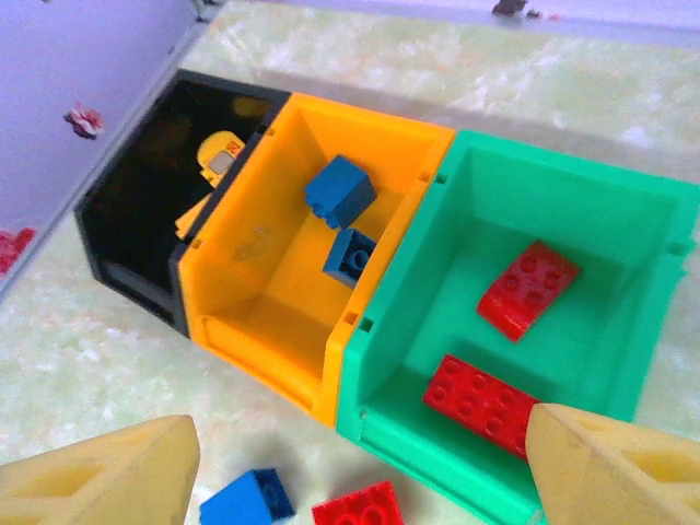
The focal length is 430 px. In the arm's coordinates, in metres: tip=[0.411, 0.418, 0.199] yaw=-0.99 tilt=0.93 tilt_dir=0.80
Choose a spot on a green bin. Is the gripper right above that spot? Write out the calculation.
Green bin: pixel (613, 208)
Where the gripper would land: (440, 455)
Offset right in the picture ≈ 0.102 m
Offset up in the picture ≈ 0.112 m
Picture right, in the arm's axes = (cos(yaw), sin(yaw)) = (cos(-0.99), sin(-0.99)) = (0.549, -0.836)
Picture up, in the arm's axes = (-sin(yaw), cos(yaw)) = (0.836, 0.549)
Move = offset right * picture right + offset up * picture up = 0.102 * (0.549, -0.836) + 0.112 * (0.836, 0.549) = (0.150, -0.024) m
Goal = tip + move = (0.411, 0.418) + (0.150, -0.024) = (0.561, 0.394) m
Length of the move = sqrt(0.150^2 + (-0.024)^2) = 0.152 m
Lined up (within 0.02 m)? 0.152 >= 0.02, so no
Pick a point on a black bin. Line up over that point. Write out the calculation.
Black bin: pixel (131, 219)
Where the gripper would land: (440, 455)
Offset right in the picture ≈ -0.230 m
Offset up in the picture ≈ 0.181 m
Picture right, in the arm's axes = (cos(yaw), sin(yaw)) = (cos(-0.99), sin(-0.99)) = (0.549, -0.836)
Picture up, in the arm's axes = (-sin(yaw), cos(yaw)) = (0.836, 0.549)
Move = offset right * picture right + offset up * picture up = -0.230 * (0.549, -0.836) + 0.181 * (0.836, 0.549) = (0.025, 0.292) m
Goal = tip + move = (0.411, 0.418) + (0.025, 0.292) = (0.436, 0.710) m
Length of the move = sqrt(0.025^2 + 0.292^2) = 0.293 m
Lined up before the move (within 0.02 m)? 0.293 >= 0.02, so no
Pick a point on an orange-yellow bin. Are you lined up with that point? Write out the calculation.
Orange-yellow bin: pixel (263, 295)
Where the gripper would land: (440, 455)
Offset right in the picture ≈ -0.126 m
Offset up in the picture ≈ 0.115 m
Picture right, in the arm's axes = (cos(yaw), sin(yaw)) = (cos(-0.99), sin(-0.99)) = (0.549, -0.836)
Picture up, in the arm's axes = (-sin(yaw), cos(yaw)) = (0.836, 0.549)
Move = offset right * picture right + offset up * picture up = -0.126 * (0.549, -0.836) + 0.115 * (0.836, 0.549) = (0.027, 0.168) m
Goal = tip + move = (0.411, 0.418) + (0.027, 0.168) = (0.438, 0.586) m
Length of the move = sqrt(0.027^2 + 0.168^2) = 0.170 m
Lined up (within 0.02 m)? 0.170 >= 0.02, so no
